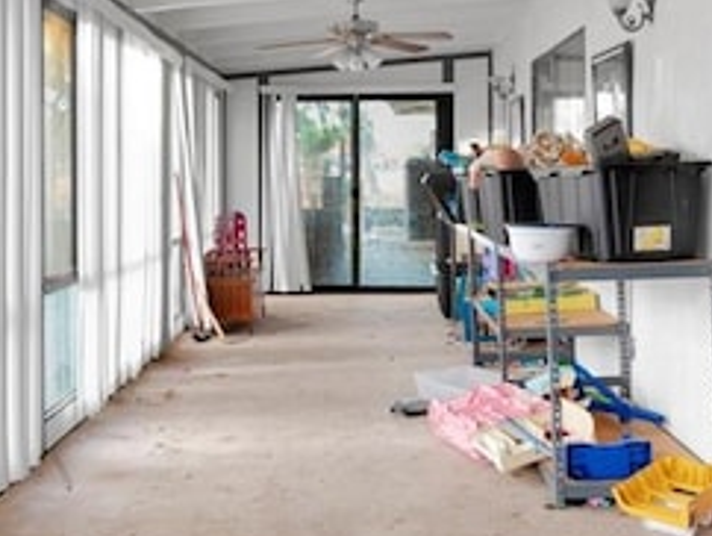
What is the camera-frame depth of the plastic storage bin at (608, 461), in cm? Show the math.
Opposite edges: (565, 464), (652, 456)
True size across the line of sight: about 32.8 cm
Size in pixels = sqrt((652 - 565)^2 + (464 - 456)^2) = 87 px
Focal length: about 910 px
Distance from the camera = focal length * true size / size in pixels = 910 * 32.8 / 87 = 343.1 cm
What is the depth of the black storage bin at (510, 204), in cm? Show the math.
Opposite edges: (502, 170), (502, 240)
True size across the line of sight: about 34.0 cm
Size in pixels = 240 - 170 = 70 px
Distance from the camera = focal length * true size / size in pixels = 910 * 34.0 / 70 = 442.0 cm
